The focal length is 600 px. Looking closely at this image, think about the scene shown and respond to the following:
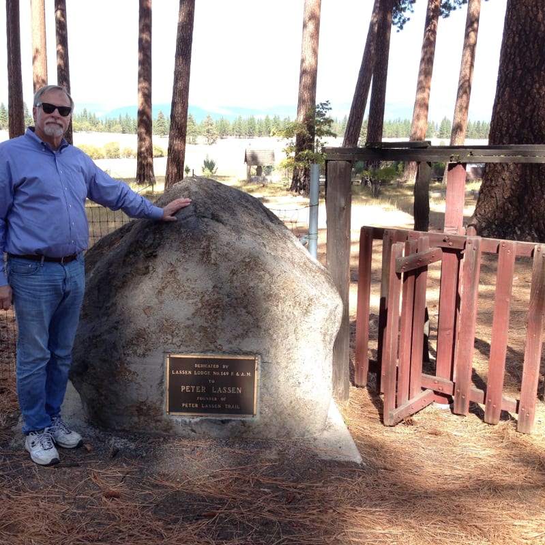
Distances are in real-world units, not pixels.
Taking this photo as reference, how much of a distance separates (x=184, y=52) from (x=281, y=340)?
1367 cm

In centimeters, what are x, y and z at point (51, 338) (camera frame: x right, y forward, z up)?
(-129, 349, -39)

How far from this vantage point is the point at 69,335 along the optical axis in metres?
3.51

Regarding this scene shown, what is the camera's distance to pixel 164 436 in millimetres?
3777

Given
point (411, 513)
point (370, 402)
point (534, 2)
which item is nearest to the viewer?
point (411, 513)

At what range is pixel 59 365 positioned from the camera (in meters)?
3.54

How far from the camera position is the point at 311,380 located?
3.78 metres

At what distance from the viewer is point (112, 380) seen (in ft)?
12.2

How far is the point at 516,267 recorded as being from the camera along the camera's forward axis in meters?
8.92

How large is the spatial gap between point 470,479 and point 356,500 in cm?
76

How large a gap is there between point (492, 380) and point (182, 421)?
211 cm

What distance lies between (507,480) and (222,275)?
6.77 feet

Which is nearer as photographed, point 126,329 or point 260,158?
point 126,329

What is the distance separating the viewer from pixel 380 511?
3.15 metres

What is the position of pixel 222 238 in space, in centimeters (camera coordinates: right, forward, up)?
(-31, 373, 21)

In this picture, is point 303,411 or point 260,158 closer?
point 303,411

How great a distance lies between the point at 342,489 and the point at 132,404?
1.38m

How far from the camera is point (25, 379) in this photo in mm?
3389

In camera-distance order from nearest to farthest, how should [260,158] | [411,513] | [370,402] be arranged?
[411,513], [370,402], [260,158]

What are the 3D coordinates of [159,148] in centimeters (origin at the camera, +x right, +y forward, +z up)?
(-1059, 5642, 1168)

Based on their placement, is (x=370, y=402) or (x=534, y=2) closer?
(x=370, y=402)

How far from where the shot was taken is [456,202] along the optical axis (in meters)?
4.26

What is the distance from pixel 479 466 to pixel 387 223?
984 cm
